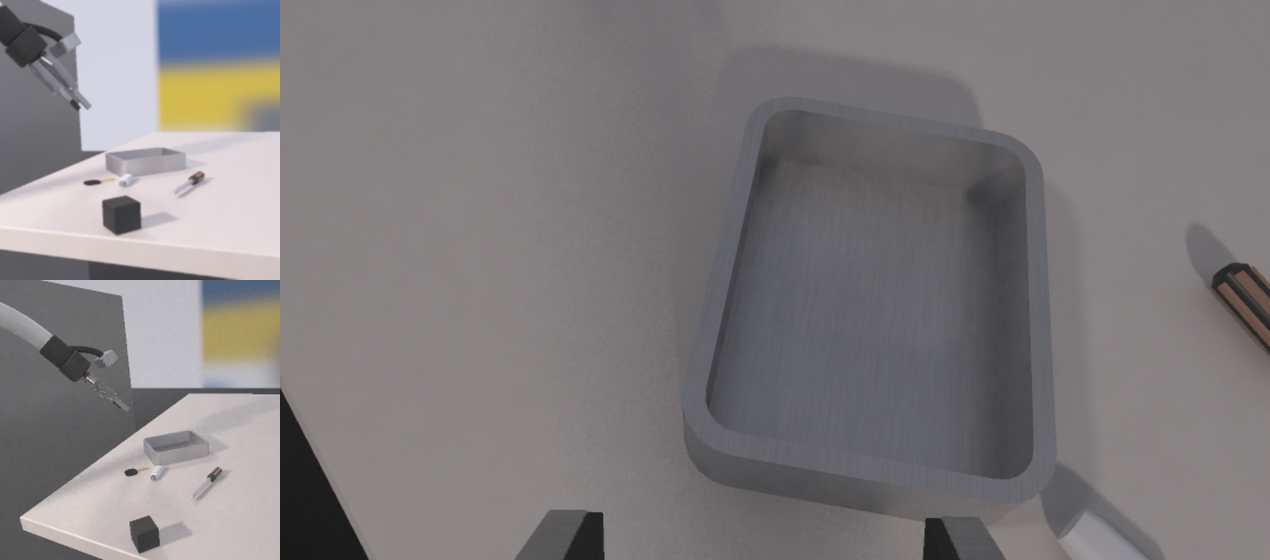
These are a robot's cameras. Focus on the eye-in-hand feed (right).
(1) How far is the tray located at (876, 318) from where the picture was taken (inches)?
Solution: 10.3 in.
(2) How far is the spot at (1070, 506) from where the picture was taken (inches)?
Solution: 9.3 in.
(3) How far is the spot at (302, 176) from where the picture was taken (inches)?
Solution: 10.9 in.
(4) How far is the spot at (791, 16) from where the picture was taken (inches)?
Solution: 13.7 in.
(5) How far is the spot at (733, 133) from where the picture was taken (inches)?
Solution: 12.0 in.
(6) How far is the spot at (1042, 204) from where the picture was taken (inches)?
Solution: 10.2 in.
